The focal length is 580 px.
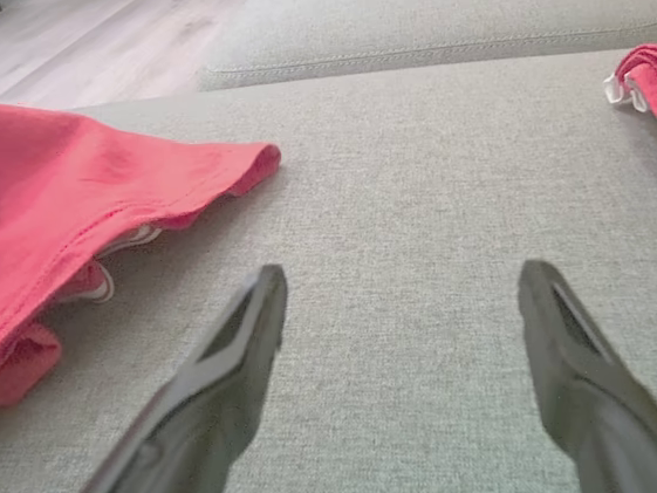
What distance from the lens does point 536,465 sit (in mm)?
166

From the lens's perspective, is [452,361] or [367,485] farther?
[452,361]

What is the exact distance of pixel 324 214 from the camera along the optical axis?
27.2 centimetres

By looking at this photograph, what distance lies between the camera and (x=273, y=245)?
0.262m

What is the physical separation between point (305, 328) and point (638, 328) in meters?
0.121

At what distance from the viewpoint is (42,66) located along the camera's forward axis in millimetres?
1967

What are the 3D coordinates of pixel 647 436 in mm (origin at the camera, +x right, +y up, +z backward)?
(39, -24, -67)

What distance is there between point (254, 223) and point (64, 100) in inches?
62.63

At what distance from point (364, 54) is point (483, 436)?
0.483 m

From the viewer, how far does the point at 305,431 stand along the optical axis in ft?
0.625

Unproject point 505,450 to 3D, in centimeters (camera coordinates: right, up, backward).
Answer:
(5.4, -6.2, -17.1)

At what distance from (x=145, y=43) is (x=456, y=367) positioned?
2.006m

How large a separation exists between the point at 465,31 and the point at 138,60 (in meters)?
1.509

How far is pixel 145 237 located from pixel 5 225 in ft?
0.175

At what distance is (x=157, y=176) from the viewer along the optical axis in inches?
10.87

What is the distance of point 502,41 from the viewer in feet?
1.817

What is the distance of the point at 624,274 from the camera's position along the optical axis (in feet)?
0.691

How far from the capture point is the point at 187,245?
0.897 ft

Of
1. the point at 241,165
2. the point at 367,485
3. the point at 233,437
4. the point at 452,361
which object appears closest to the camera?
the point at 233,437

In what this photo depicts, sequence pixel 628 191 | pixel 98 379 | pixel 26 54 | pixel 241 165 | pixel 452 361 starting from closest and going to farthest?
pixel 452 361 → pixel 98 379 → pixel 628 191 → pixel 241 165 → pixel 26 54

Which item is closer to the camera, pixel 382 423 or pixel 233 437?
pixel 233 437

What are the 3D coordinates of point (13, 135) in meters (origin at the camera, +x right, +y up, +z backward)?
(-0.141, 0.050, -0.273)

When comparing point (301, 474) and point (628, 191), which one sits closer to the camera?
point (301, 474)
